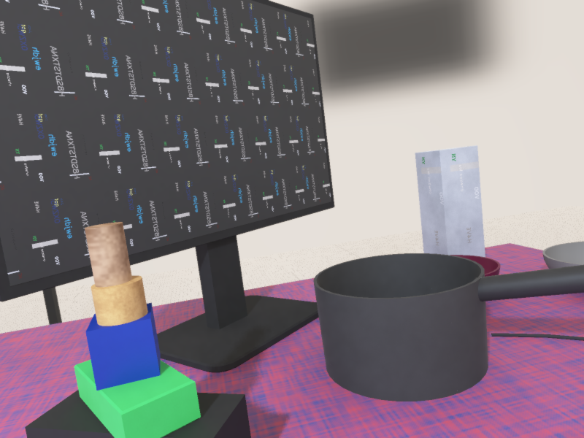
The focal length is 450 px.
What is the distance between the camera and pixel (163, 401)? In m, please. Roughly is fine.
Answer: 0.26 m.
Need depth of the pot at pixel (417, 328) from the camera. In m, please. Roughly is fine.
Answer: 0.38 m.
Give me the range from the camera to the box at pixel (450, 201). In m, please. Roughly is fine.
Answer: 0.71 m.
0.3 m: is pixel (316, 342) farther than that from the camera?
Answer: Yes.
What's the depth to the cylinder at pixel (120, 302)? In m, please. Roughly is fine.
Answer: 0.28 m.
